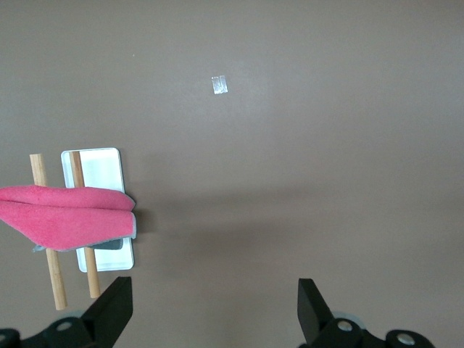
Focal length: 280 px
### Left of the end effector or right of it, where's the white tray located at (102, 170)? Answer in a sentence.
For alignment with the white tray located at (102, 170), the direction of travel is left.

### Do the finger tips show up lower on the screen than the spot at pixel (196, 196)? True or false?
True.

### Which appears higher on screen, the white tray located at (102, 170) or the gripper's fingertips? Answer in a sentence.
In the photo, the white tray located at (102, 170) appears higher than the gripper's fingertips.

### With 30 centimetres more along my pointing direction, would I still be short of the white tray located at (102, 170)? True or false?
True

